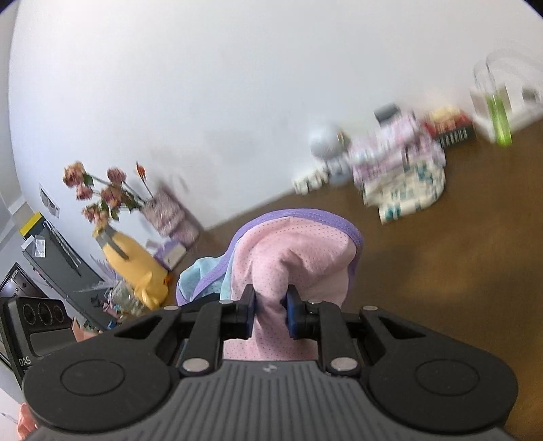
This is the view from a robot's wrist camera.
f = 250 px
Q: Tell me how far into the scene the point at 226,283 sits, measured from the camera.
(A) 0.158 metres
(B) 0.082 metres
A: A
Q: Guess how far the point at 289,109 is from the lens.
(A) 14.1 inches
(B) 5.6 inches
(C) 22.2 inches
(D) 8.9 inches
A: C
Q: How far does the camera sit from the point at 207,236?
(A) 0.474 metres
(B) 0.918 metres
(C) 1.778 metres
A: B
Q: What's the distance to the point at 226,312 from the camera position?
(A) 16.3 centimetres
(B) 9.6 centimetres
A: B
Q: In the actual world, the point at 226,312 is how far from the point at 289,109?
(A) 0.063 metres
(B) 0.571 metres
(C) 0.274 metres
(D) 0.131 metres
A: B
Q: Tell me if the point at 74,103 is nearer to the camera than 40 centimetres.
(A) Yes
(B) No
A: B
